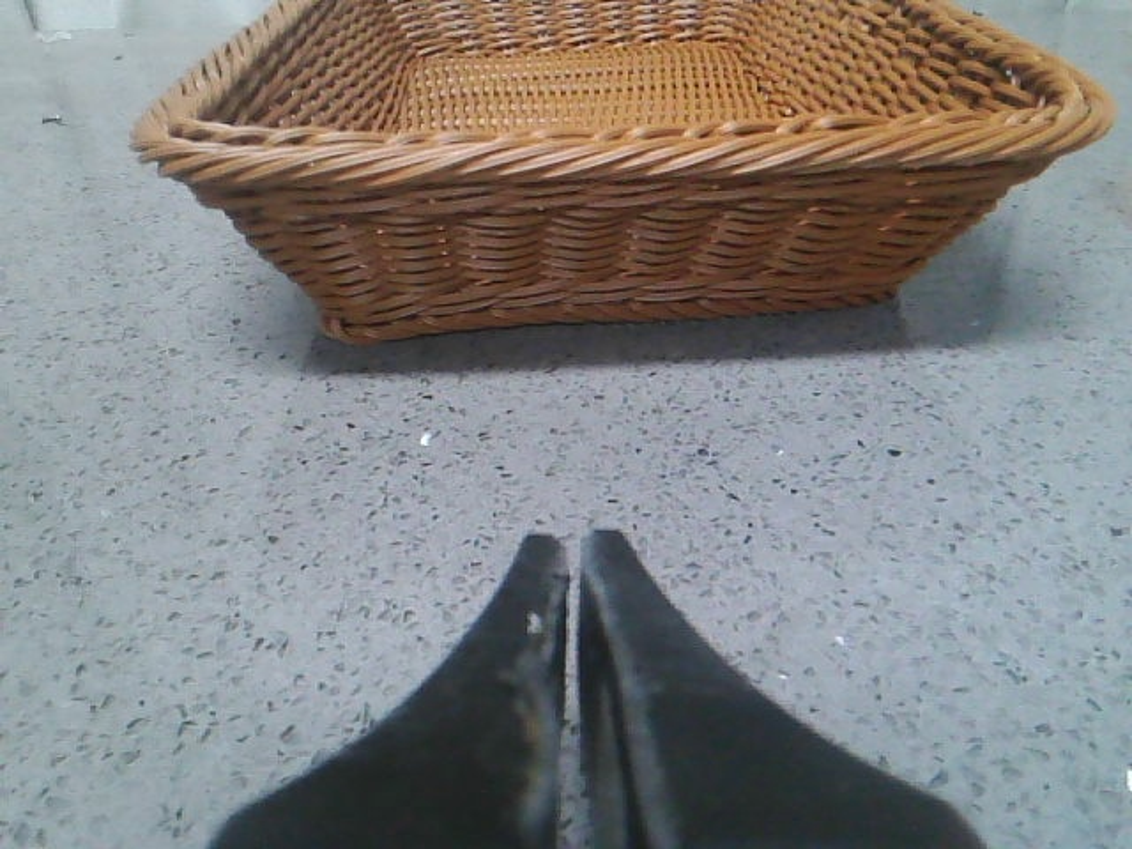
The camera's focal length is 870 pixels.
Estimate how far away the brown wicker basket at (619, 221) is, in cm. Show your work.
Real size: about 20.9 cm
Edges: (158, 171), (1044, 171)
Size in the image = 1044 - 158 = 886 px
Depth = focal length * real size / size in the image = 870 * 20.9 / 886 = 20.5 cm
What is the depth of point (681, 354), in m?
0.248
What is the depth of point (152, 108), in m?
0.224
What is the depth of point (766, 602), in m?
0.173
